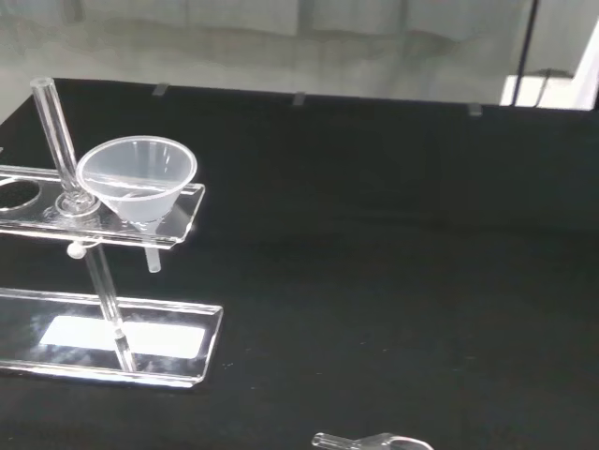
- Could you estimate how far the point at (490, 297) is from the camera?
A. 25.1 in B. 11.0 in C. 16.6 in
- A
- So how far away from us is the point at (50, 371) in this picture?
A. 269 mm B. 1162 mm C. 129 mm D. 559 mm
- D
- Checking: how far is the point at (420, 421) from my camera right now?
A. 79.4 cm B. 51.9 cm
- B
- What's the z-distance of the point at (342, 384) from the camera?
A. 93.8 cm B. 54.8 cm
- B
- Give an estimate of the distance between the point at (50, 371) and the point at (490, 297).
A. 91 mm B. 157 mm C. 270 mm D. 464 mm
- D
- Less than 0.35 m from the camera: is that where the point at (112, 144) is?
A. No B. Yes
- A
